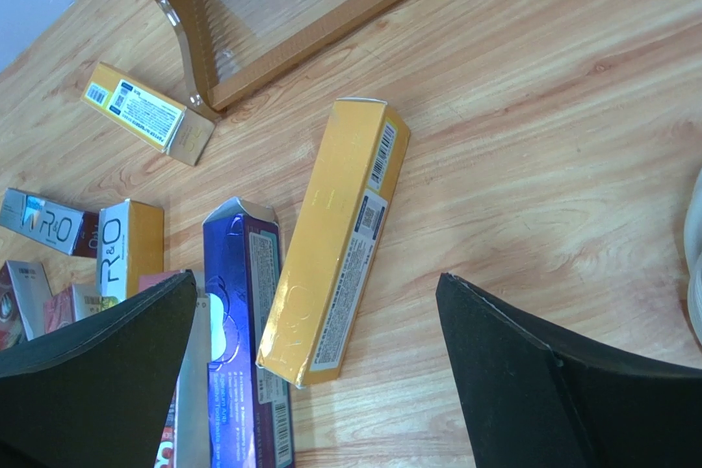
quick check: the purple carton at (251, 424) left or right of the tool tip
Left.

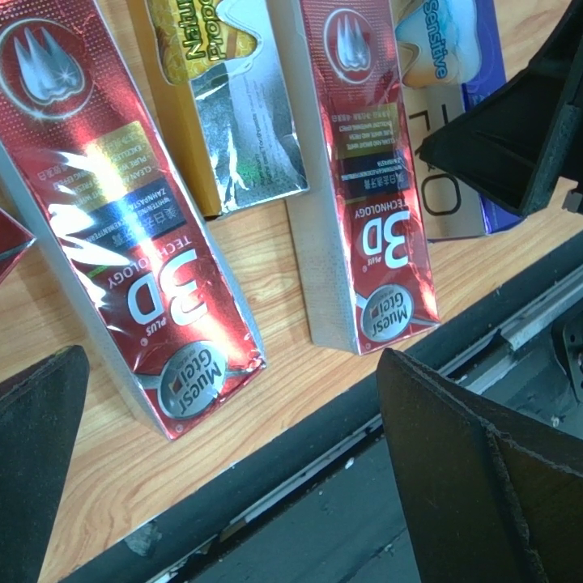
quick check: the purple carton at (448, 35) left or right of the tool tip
Right.

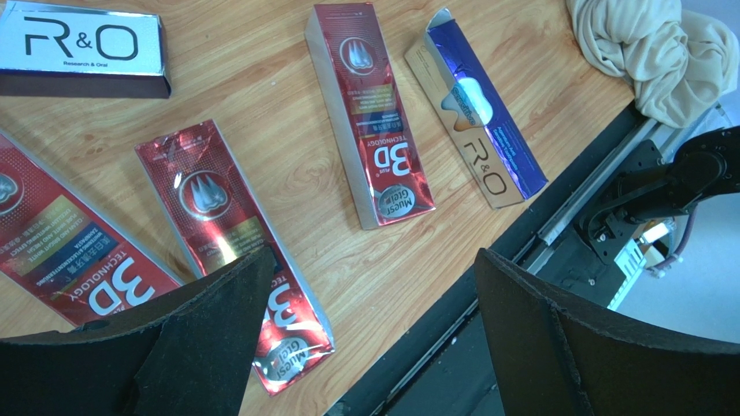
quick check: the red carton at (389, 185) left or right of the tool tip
Right.

